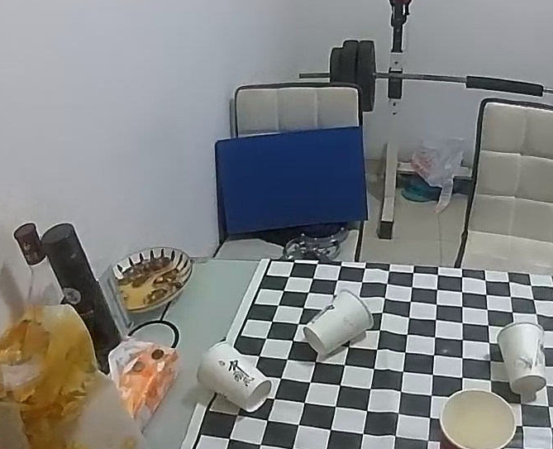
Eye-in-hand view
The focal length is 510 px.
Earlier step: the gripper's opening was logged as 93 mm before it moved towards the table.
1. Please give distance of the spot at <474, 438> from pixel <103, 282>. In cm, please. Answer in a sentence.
Taking depth into account, the spot at <474, 438> and pixel <103, 282> are 60.3 cm apart.
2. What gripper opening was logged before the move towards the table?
93 mm
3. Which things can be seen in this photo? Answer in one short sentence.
There are paper cups, a checkered cloth, a table, two chairs, a blue panel, a barbell, a bottle, a dish and plastic bags.
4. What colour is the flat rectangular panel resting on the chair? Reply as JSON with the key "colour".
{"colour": "blue"}
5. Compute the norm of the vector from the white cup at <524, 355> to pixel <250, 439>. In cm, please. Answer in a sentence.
The direct distance between the white cup at <524, 355> and pixel <250, 439> works out to 40.9 cm.
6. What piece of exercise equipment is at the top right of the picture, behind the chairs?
A barbell on a rack
